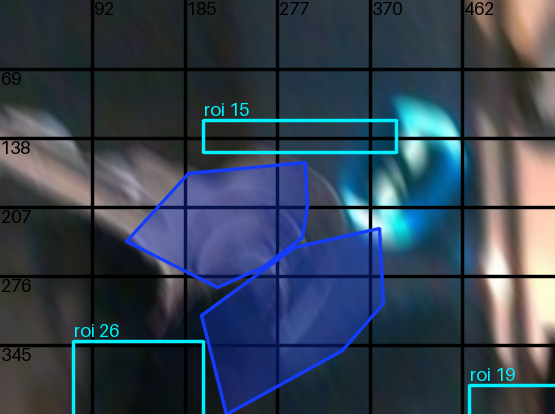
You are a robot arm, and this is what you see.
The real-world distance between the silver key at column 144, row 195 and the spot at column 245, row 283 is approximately 3.4 cm.
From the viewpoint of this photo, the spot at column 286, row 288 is 11.6 cm away.
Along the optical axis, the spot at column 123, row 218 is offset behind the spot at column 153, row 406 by 5.6 cm.
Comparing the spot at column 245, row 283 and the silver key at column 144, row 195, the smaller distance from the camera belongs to the spot at column 245, row 283.
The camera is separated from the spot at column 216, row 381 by 8.0 cm.
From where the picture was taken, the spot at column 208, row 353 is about 8.4 cm away.
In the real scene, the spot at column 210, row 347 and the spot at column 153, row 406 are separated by 1.1 cm, point to point.
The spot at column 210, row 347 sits 8.4 cm from the camera.
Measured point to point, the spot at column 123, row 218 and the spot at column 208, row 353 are 5.2 cm apart.
